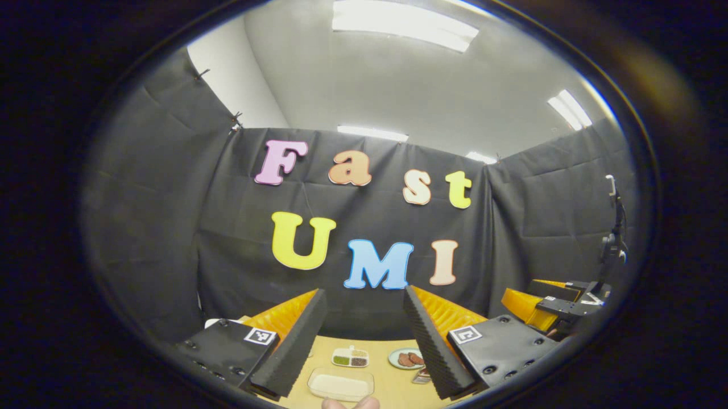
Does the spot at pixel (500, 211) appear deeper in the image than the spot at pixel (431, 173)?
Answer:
no
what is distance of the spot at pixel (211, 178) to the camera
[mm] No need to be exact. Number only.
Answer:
899
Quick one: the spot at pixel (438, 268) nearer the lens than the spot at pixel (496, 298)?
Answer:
no
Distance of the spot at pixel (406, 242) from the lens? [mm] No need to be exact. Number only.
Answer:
967
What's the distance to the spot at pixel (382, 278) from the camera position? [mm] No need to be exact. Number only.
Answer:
930
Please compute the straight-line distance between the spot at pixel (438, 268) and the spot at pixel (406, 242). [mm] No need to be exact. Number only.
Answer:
253
